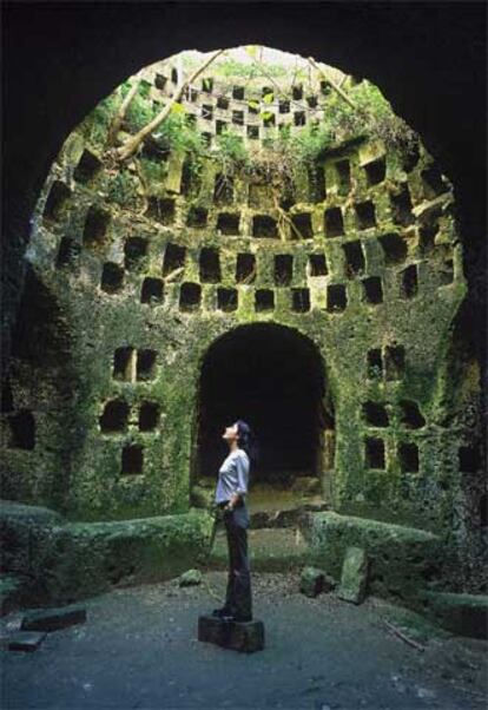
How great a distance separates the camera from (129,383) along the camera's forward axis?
1047 cm

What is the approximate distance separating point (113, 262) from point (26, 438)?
3.68m

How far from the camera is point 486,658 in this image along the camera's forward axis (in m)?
7.11

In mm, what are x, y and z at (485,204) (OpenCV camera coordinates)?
(2114, -1318, 4691)

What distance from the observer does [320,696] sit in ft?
17.7

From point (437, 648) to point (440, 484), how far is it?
2.87m

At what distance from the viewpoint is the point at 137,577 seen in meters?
9.59

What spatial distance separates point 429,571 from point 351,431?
2989 mm

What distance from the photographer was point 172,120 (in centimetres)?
1138

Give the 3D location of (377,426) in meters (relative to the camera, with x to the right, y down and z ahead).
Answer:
(2.71, 1.44, 10.84)

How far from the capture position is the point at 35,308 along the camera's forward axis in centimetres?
935

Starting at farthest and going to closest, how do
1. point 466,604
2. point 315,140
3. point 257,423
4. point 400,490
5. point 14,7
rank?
1. point 257,423
2. point 315,140
3. point 400,490
4. point 466,604
5. point 14,7

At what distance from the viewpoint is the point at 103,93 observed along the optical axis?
4422mm

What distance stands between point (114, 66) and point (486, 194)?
128 inches

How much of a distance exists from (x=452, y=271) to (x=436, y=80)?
20.0ft

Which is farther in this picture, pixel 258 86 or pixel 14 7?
pixel 258 86

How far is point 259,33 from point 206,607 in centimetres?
787

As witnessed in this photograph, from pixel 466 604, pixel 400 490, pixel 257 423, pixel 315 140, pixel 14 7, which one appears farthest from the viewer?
pixel 257 423

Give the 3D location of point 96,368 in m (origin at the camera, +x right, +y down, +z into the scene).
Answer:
(-2.75, 0.25, 9.95)

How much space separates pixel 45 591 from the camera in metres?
8.47

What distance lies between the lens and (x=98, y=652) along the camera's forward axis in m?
6.54

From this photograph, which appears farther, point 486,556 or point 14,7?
point 486,556

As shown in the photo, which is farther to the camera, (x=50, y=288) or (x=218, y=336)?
(x=218, y=336)
